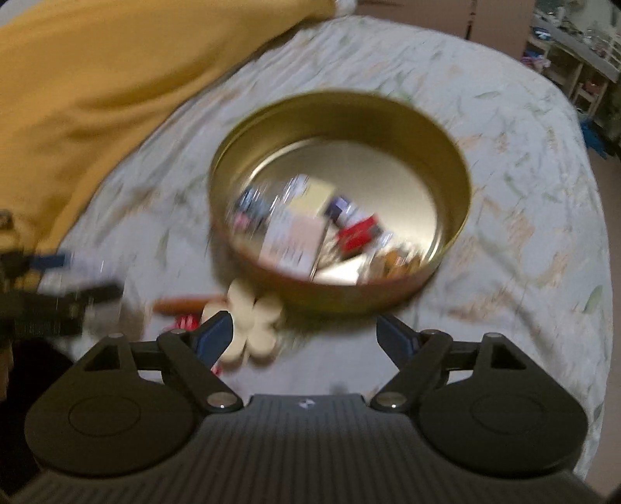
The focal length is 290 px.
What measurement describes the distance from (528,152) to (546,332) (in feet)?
0.992

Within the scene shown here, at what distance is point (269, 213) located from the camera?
11.93 inches

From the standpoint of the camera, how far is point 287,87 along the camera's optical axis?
0.465 metres

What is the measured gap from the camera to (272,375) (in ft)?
0.786

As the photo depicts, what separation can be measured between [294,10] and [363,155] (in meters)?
0.497

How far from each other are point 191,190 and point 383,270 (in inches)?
10.21

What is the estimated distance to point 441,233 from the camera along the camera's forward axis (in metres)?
0.298

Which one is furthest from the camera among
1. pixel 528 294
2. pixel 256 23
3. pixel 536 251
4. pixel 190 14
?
pixel 256 23

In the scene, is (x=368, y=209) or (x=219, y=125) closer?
(x=368, y=209)

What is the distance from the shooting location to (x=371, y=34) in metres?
0.594

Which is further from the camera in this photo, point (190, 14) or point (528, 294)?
point (190, 14)

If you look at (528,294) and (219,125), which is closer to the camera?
(528,294)

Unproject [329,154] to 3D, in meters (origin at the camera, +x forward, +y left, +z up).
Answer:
(0.377, -0.031, 0.124)

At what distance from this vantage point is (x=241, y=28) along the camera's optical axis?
0.460 meters

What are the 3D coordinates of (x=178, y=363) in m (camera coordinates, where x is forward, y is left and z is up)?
(0.070, 0.036, -0.033)

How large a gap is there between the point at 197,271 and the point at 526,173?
0.467m

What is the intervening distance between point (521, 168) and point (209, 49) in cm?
57.7

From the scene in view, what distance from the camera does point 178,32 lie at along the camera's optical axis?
0.375 metres

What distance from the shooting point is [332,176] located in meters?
0.355

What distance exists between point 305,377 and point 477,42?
7.812ft

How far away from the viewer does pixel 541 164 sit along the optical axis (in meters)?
0.337

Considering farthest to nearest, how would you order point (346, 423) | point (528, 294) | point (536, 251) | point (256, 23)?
1. point (256, 23)
2. point (536, 251)
3. point (528, 294)
4. point (346, 423)

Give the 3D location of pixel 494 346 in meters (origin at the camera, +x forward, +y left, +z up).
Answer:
(0.073, -0.059, -0.032)
